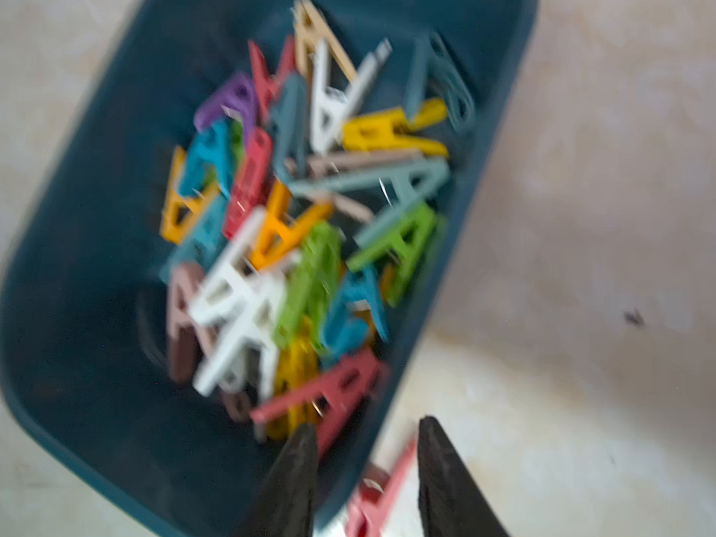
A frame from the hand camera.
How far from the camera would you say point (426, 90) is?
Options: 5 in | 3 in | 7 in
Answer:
7 in
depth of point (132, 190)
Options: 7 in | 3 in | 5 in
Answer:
7 in
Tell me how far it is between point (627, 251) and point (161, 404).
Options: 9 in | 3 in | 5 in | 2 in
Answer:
9 in
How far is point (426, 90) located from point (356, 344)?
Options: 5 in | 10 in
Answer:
5 in
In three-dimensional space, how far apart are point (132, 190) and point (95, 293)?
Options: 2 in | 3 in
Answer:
2 in
